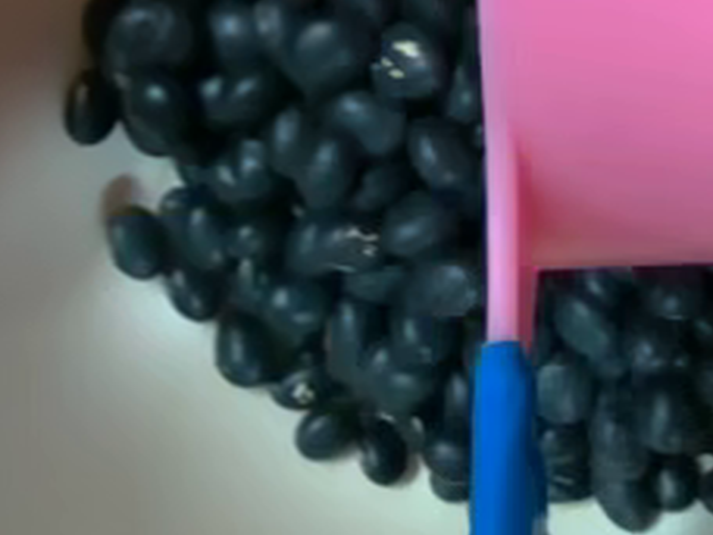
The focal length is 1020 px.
Query: Depth comparison between the spot at pixel (442,305) and the spot at pixel (217,373): which is farther?
Result: The spot at pixel (217,373).
Query: Is the spot at pixel (670,39) further back in the scene than the spot at pixel (29,248)?
Result: No.
Query: Less than 0.06 metres between the lens and the spot at pixel (123,239)?
Result: No.
Query: How far back from the lens is the spot at pixel (195,486), in meters?
Result: About 0.152 metres.
